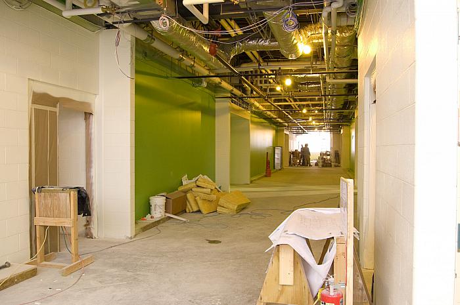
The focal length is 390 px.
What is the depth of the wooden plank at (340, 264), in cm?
259.4
